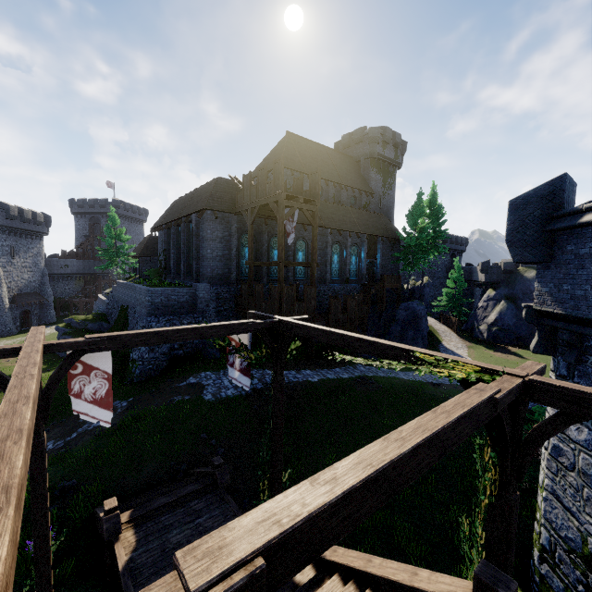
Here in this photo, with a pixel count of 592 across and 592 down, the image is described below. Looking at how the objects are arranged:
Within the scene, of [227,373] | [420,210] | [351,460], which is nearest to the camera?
[351,460]

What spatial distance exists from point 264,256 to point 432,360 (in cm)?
2220

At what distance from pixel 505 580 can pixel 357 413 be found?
45.9 ft

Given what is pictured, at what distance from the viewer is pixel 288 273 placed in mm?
28188

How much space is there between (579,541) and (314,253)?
17.3m

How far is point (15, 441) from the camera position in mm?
2422

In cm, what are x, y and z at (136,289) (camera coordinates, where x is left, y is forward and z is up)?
(1215, 2253, 53)

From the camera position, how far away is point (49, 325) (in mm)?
44969

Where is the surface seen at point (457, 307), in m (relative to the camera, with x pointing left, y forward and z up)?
(-25.87, 47.44, -1.85)

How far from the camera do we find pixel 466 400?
3.45 meters

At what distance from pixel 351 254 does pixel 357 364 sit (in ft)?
49.2

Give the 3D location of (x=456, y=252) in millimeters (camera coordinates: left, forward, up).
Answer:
(-35276, 65062, 9658)

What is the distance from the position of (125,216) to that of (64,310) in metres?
24.0

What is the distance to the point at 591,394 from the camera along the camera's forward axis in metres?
3.76

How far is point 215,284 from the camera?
23906mm

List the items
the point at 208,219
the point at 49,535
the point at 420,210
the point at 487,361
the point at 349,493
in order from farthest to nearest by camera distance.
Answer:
the point at 420,210
the point at 487,361
the point at 208,219
the point at 49,535
the point at 349,493

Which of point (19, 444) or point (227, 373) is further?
point (227, 373)

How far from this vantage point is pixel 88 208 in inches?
2502

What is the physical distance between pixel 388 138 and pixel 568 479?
4157cm

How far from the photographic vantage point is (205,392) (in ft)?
51.1

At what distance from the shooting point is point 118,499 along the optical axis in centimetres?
1013

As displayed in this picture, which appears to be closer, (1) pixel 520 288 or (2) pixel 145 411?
(2) pixel 145 411

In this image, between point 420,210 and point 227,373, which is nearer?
point 227,373
